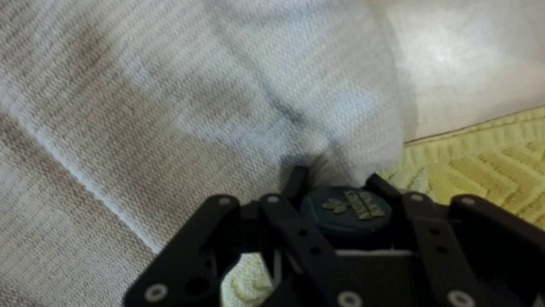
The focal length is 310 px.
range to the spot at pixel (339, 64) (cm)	16
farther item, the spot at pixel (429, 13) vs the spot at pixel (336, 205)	spot at pixel (429, 13)
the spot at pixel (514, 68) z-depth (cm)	17
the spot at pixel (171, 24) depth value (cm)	16
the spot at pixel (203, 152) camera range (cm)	18
